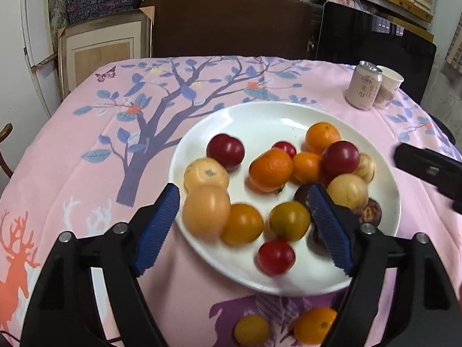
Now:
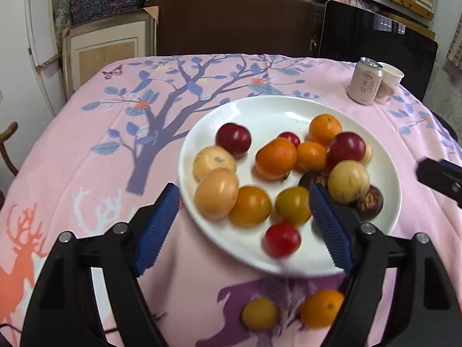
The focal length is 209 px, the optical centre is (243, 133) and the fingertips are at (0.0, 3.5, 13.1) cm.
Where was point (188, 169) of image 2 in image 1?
[179, 181]
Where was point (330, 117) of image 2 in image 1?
[328, 126]
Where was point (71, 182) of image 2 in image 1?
[61, 191]
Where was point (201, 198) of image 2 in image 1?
[192, 214]
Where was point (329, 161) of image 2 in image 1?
[326, 174]
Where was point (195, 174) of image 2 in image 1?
[185, 187]
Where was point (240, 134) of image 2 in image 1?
[232, 146]
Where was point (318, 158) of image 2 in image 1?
[314, 169]
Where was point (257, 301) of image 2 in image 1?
[249, 318]
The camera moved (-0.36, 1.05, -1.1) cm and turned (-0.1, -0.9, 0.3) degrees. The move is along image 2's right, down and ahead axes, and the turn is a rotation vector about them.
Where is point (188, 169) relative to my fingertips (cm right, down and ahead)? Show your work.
Match in image 1: (179, 181)
Lens distortion: too large to triangulate
Depth by eye ~ 20.1 cm
Right of the camera ~ -5.4 cm
Down from the camera ~ 3.6 cm
Offset = (right, down, depth) - fingertips = (-5.4, 3.6, 20.1) - (0.0, 3.5, 13.1) = (-5.4, 0.1, 7.0) cm
Between the fingers? no
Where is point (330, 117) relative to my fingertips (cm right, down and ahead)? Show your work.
Match in image 1: (328, 126)
Lens distortion: small
With the camera's turn undone = (328, 126) rotated by (0.1, 0.9, -0.3) degrees = (332, 125)
Parallax in y = 125 - 117 = 8 px, too small to triangulate
Depth by eye ~ 25.6 cm
Right of the camera ~ 11.4 cm
Down from the camera ~ -2.0 cm
Offset = (right, down, depth) - fingertips = (11.4, -2.0, 25.6) - (0.0, 3.5, 13.1) = (11.4, -5.5, 12.5) cm
Between the fingers? no
